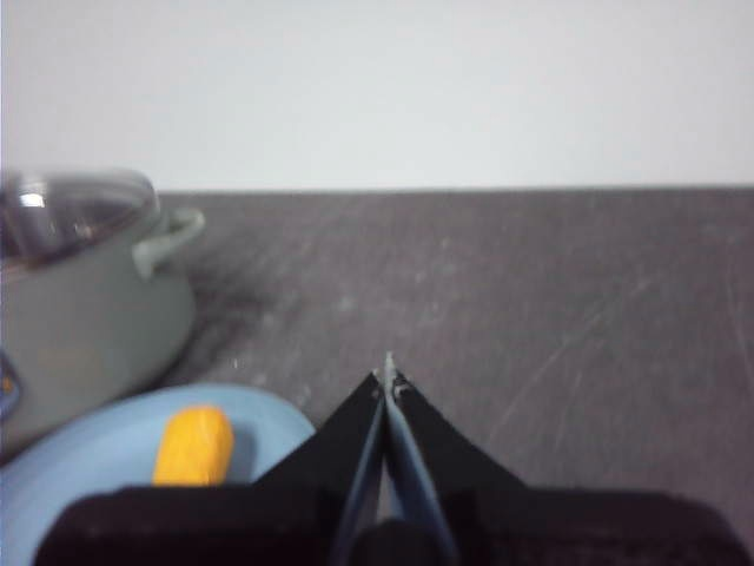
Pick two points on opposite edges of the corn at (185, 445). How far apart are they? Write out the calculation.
True size ≈ 4.0 cm
Endpoints: (160, 445), (232, 445)
Apparent size = 232 - 160 = 72 px
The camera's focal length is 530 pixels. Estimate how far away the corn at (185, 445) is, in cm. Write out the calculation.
Distance = focal length · true size / apparent size = 530 · 4.0 / 72 = 29.4 cm
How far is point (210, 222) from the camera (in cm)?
73.7
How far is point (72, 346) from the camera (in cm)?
33.5
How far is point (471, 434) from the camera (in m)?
0.347
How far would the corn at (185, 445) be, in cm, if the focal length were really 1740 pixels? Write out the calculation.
Distance = focal length · true size / apparent size = 1740 · 4.0 / 72 = 96.7 cm
